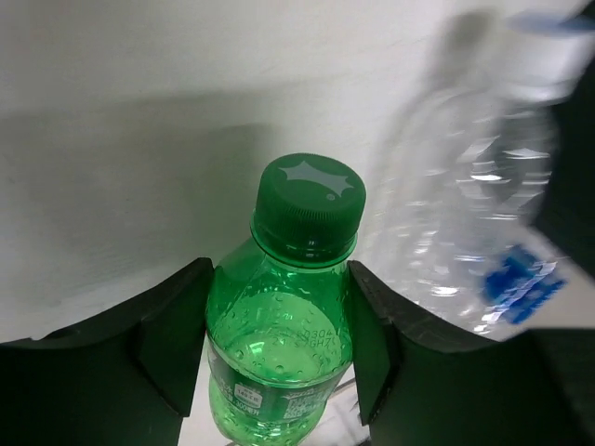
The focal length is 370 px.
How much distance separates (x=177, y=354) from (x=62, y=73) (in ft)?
0.28

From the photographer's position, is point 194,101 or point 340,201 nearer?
point 340,201

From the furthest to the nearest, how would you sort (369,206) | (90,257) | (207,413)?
1. (207,413)
2. (369,206)
3. (90,257)

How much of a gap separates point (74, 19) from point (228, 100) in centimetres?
5.0

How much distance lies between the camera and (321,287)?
119mm

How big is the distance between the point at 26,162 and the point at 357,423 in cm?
61.9

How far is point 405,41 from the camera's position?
0.492 feet

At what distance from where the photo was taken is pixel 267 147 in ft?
0.50

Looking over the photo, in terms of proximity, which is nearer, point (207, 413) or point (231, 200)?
point (231, 200)

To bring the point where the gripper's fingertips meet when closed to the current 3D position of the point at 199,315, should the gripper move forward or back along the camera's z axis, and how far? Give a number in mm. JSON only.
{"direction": "back", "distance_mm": 21}

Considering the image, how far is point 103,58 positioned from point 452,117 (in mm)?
174

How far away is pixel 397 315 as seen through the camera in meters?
0.09

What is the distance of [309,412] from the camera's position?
0.14 meters

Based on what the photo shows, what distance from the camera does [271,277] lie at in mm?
119

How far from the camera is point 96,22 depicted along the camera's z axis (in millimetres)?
96

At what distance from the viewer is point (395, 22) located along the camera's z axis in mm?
142

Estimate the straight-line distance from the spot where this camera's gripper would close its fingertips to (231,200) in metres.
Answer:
0.04

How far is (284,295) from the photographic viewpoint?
11.9 centimetres

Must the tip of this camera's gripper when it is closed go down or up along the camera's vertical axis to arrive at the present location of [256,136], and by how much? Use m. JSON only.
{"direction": "up", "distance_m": 0.053}

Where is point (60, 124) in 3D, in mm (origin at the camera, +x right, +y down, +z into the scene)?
(-69, -31, 108)

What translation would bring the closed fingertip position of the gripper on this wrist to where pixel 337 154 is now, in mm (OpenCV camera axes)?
(28, -51, 26)

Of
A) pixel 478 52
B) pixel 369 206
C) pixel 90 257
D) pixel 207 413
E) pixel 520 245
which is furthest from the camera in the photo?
pixel 520 245

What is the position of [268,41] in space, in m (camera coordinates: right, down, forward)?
(-0.007, -0.062, 0.122)

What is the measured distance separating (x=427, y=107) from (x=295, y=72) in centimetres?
8.4

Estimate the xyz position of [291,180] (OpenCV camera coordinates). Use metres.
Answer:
(0.000, -0.013, 0.107)

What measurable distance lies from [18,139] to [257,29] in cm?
8.0

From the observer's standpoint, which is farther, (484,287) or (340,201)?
(484,287)
